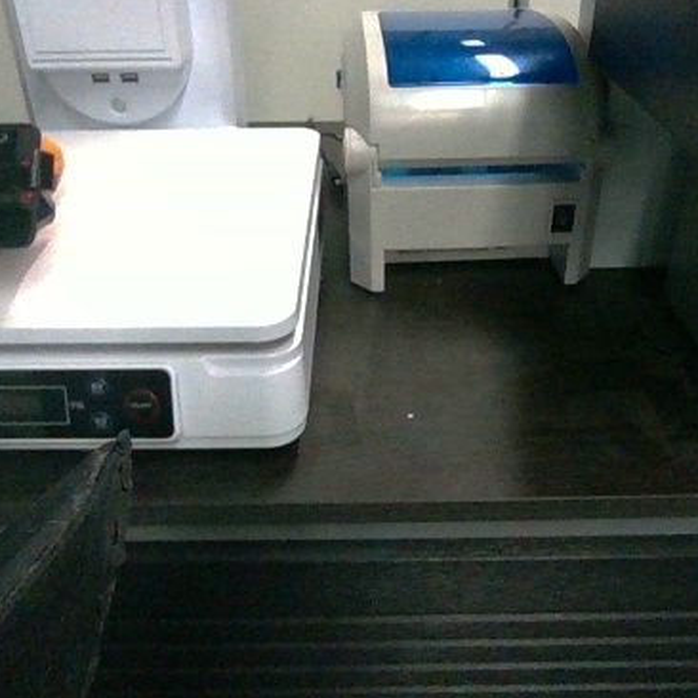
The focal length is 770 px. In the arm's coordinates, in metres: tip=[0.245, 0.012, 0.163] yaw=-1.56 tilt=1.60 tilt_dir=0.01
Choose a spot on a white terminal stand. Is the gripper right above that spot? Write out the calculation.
White terminal stand: at (56, 348)
Where the gripper would land: below the image
Offset right in the image ≈ -0.157 m
Offset up in the image ≈ 0.221 m
Image right, in the arm's axes = (cos(yaw), sin(yaw)) = (cos(-1.56), sin(-1.56)) = (0.011, -1.000)
Image up, in the arm's axes = (-sin(yaw), cos(yaw)) = (1.000, 0.011)
Move = offset right × image right + offset up × image up = -0.157 × (0.011, -1.000) + 0.221 × (1.000, 0.011) = (0.219, 0.159) m
New position = tip + move = (0.245, 0.012) + (0.219, 0.159) = (0.464, 0.171) m
Length of the move = √(0.219² + 0.159²) = 0.271 m
Lined up (within 0.02 m)? 0.271 ≥ 0.02, so no
